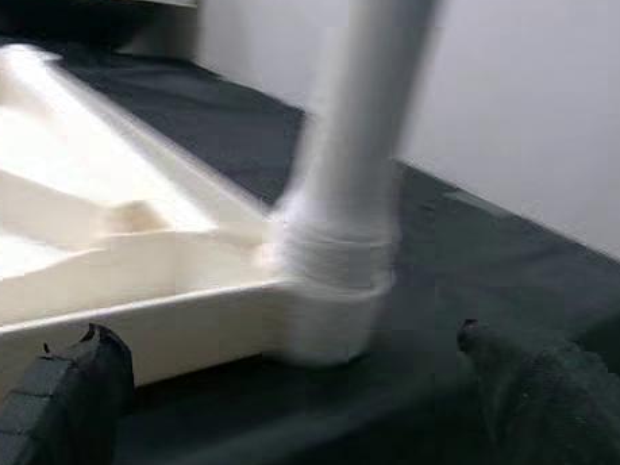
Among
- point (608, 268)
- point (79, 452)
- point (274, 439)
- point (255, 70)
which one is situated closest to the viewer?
point (79, 452)

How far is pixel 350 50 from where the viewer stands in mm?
215

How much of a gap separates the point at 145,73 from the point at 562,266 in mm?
647

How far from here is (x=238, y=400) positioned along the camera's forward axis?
215 mm

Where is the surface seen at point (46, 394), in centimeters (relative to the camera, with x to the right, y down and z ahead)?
(-3.6, 2.2, 7.2)

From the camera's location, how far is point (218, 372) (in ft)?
0.750

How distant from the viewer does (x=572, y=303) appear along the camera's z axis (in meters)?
0.409

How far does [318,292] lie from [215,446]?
78mm

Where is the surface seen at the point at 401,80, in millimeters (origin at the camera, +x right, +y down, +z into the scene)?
(34, -56, 213)

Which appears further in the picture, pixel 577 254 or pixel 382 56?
pixel 577 254

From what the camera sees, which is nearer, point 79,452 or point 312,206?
point 79,452

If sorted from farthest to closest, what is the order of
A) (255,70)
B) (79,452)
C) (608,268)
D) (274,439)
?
(255,70) > (608,268) > (274,439) > (79,452)

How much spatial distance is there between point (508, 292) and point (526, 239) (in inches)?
5.23

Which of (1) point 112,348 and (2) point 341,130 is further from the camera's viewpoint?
(2) point 341,130

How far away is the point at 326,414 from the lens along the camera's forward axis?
0.222 meters

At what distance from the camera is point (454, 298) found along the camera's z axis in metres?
0.362

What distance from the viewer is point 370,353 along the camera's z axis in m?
0.269

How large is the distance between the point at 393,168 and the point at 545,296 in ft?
0.756

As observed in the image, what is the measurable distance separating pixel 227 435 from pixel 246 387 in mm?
30

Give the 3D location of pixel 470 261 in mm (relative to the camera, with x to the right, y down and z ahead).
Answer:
(123, 23, 436)

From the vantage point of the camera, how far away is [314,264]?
0.768 feet

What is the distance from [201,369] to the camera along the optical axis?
226mm

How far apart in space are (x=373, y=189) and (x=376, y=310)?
5.7 centimetres
